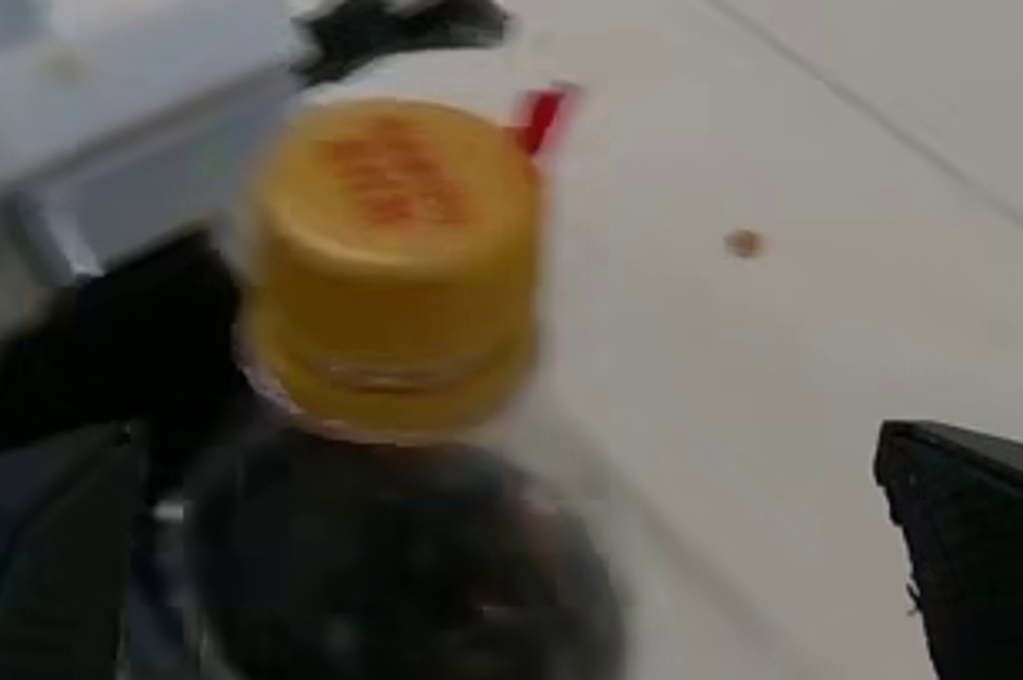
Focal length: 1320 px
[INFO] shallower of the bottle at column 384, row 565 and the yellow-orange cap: The yellow-orange cap.
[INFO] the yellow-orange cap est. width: 3 cm.
